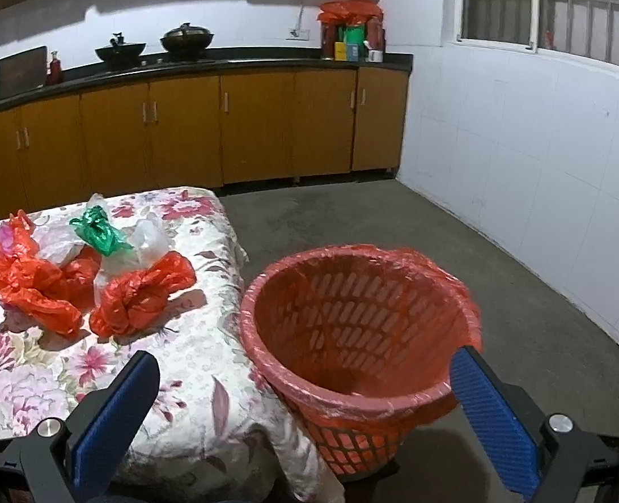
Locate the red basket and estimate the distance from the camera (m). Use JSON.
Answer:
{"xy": [357, 337], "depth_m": 0.557}

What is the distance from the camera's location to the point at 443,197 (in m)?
1.93

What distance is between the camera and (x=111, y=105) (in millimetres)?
1478

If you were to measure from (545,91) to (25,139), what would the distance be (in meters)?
2.55

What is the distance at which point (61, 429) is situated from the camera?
0.195 ft

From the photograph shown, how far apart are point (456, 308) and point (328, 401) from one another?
0.23 metres

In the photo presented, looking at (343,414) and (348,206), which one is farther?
(348,206)

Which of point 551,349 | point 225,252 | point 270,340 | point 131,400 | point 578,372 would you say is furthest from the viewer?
point 551,349

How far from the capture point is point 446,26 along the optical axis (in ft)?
5.21

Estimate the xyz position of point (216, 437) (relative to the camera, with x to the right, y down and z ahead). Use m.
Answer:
(-0.078, 0.158, 0.260)

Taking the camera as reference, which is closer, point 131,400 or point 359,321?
point 131,400

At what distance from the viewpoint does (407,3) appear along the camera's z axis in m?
1.78

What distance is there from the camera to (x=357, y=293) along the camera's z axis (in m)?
0.53

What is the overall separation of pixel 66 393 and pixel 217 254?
0.29 m

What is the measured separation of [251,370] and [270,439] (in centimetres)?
6.9

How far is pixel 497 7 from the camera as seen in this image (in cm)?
138.8

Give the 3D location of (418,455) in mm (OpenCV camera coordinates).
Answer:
(249, 462, 671)

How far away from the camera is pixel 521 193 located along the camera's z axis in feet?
4.57
